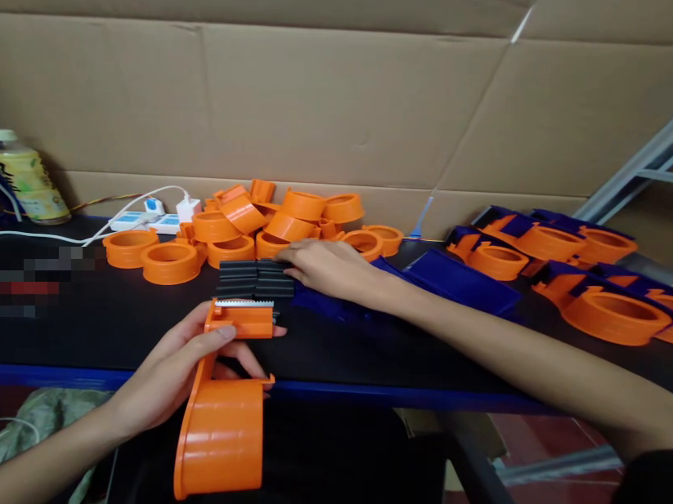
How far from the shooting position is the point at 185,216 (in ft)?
1.362

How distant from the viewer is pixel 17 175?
0.321m

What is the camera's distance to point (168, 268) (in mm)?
329

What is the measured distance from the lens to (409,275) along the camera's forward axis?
406mm

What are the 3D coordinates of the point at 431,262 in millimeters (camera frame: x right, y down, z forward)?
(126, 18, 394)

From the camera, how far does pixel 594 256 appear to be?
542 mm

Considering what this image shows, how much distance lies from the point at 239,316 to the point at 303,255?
0.109 metres

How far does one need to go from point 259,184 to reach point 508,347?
438 millimetres

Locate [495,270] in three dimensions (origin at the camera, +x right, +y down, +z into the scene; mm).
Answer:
(260, 40, 508)

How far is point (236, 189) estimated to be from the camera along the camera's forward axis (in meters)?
0.454

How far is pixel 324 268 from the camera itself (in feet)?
0.956

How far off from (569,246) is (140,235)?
2.232ft

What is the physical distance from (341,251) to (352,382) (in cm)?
18.2

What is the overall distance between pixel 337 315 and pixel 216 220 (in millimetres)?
249

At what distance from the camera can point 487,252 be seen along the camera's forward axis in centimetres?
52.5

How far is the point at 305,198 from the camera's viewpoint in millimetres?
431

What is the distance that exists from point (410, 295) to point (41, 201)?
61.9 centimetres

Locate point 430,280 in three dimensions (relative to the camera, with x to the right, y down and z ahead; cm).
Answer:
(12.2, 5.0, 38.9)
